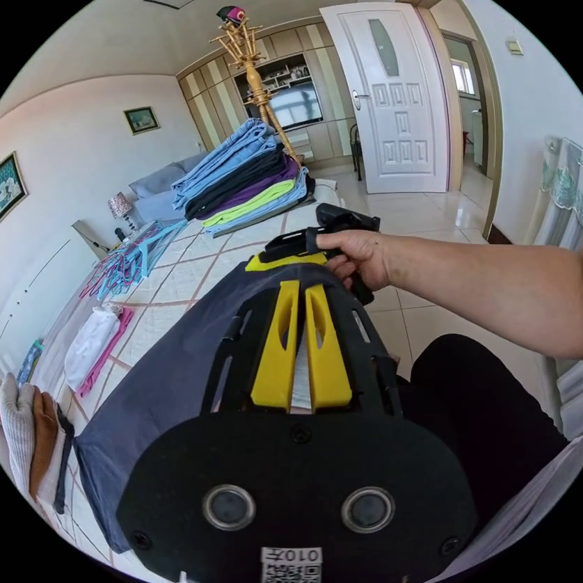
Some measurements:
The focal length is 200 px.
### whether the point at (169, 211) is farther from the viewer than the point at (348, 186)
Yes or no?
no

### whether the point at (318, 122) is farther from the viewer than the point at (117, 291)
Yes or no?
yes

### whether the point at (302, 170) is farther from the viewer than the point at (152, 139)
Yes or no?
no

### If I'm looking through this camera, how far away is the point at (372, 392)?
approximately 0.06 metres

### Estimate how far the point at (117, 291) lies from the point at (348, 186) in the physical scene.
approximately 3.19 metres

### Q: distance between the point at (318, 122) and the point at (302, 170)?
approximately 3.56 metres

